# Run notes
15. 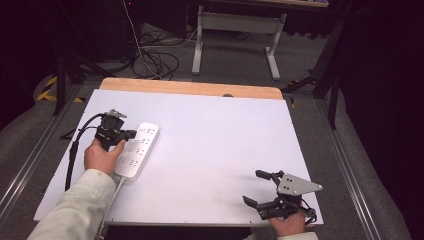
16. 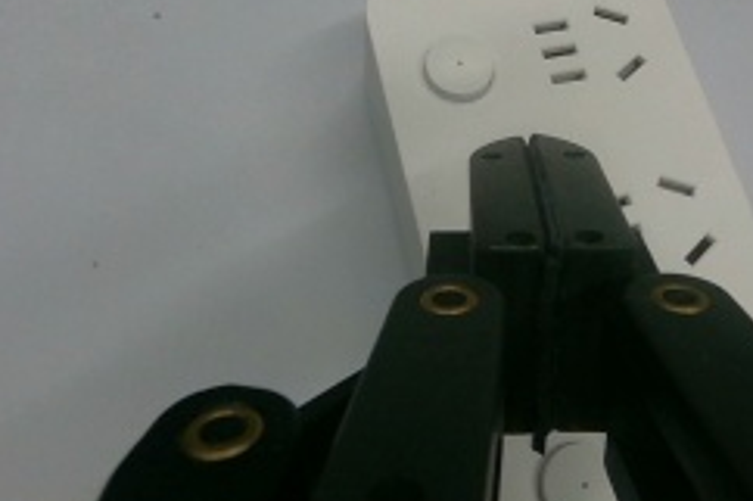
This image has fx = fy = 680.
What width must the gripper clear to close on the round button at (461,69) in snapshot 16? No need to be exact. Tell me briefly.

Best guess: 14 millimetres.

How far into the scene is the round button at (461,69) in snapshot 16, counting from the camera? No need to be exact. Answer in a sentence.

Its depth is about 141 millimetres.

